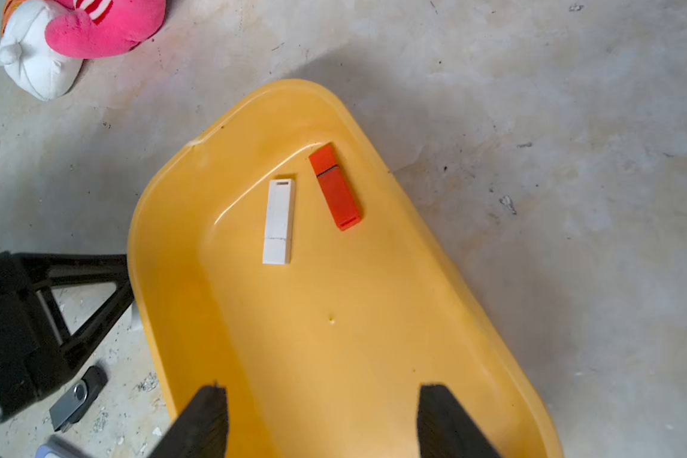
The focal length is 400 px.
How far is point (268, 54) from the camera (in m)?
0.331
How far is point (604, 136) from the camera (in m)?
0.224
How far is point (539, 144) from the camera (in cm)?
23.6
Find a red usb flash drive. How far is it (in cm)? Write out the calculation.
Position in the image: (329, 173)
Edges: (318, 149), (351, 226)
Apparent span = √((351 - 318)² + (226 - 149)²) = 84 px
Physical span ≈ 5.4 cm
Distance = focal length · physical span / apparent span = 400 · 5.4 / 84 = 25.7 cm
